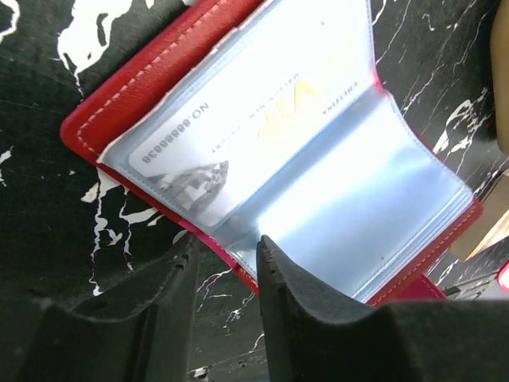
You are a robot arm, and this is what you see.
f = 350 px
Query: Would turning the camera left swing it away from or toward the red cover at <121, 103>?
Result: Toward.
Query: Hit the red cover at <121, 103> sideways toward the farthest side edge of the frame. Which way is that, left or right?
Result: Right.
